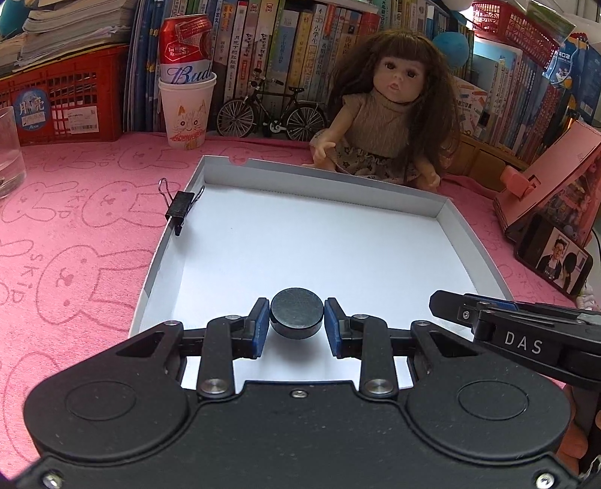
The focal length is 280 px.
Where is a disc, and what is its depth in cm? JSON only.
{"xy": [297, 312], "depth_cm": 15.6}
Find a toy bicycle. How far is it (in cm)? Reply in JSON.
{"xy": [271, 113], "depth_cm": 39.8}
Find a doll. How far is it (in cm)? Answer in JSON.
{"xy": [387, 124], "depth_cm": 34.0}
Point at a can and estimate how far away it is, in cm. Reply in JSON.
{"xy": [184, 49], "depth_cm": 24.8}
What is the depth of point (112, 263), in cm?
18.8
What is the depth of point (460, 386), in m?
0.053
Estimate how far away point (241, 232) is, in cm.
24.3
